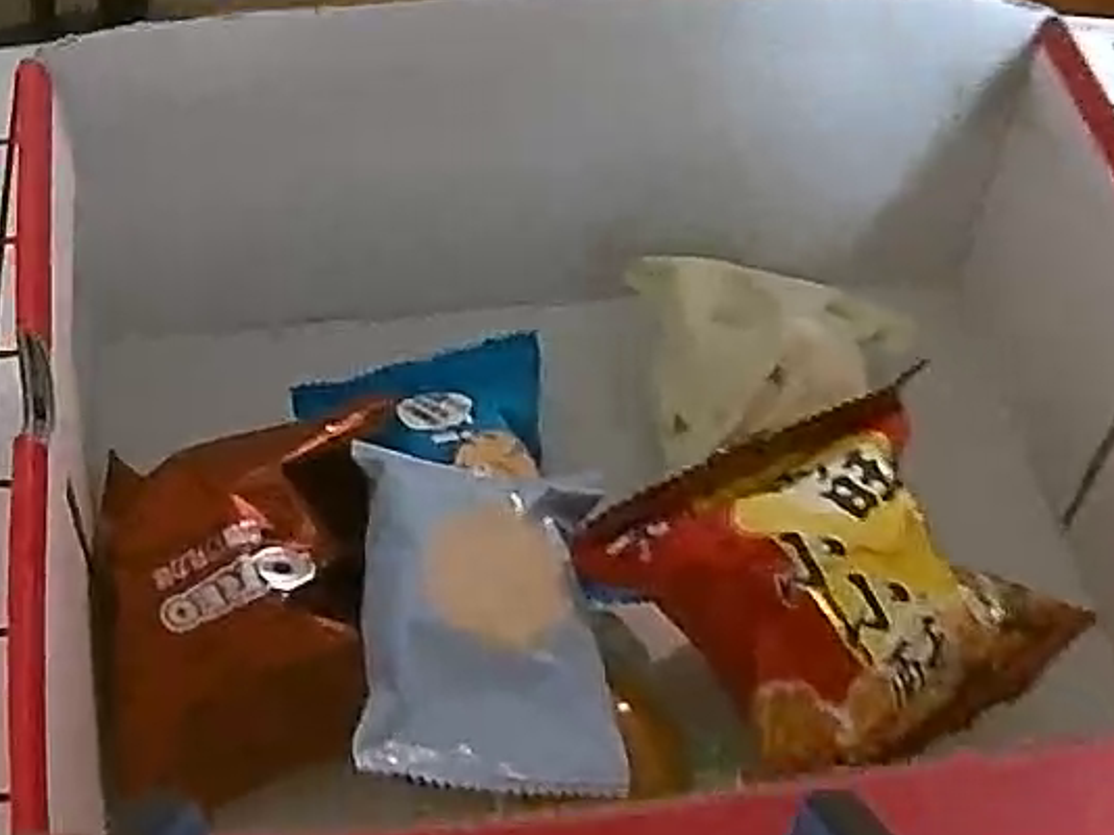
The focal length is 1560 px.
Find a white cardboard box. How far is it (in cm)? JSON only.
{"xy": [255, 207], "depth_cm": 41.7}
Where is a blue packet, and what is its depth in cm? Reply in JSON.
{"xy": [464, 406], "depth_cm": 39.5}
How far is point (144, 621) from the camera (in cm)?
34.5
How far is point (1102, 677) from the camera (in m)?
0.40
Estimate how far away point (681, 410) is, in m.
0.42
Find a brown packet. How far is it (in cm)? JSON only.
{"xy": [230, 556], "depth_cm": 34.4}
